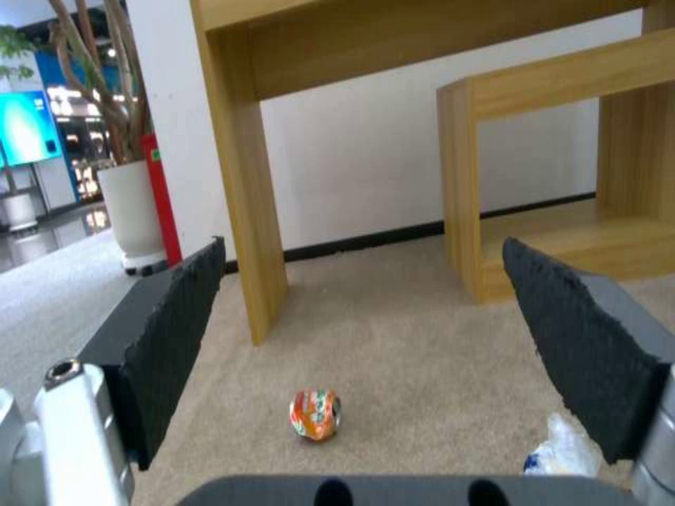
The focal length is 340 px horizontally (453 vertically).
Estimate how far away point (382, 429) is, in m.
0.640
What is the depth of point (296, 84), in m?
1.175
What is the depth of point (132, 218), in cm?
174.6
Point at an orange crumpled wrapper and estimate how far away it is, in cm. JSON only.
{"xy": [316, 414], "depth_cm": 64.4}
